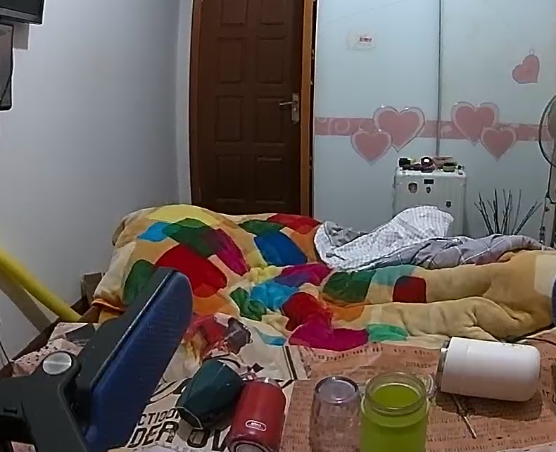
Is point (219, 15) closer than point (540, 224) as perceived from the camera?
No

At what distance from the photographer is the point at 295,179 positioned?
308.6cm

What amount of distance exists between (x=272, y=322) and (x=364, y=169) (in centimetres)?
157.9

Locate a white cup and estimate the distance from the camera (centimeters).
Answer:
(488, 368), 50.8 centimeters

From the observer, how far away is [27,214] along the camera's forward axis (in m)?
1.522

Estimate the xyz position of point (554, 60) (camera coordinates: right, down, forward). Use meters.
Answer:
(1.589, -0.935, 2.003)

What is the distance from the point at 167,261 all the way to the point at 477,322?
72.8cm

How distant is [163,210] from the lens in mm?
1311

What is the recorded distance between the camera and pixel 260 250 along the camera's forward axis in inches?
50.36

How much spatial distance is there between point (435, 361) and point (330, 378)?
0.358 meters

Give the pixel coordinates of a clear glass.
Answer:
(335, 417)

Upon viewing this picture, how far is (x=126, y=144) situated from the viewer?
237.0 centimetres

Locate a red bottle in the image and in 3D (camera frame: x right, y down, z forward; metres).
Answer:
[254, 417], at (-0.038, 0.234, 0.493)

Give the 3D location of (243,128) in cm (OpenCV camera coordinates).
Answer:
(-25.5, -68.9, 306.1)

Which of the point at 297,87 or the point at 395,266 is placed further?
the point at 297,87

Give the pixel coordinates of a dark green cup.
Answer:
[208, 391]

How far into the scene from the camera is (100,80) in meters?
2.006

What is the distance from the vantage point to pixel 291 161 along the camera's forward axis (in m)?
3.063

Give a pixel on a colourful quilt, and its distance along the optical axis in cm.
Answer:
[344,287], 108.8 cm

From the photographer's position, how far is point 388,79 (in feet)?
7.329

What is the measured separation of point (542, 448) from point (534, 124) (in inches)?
88.38

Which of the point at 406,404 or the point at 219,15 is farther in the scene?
the point at 219,15
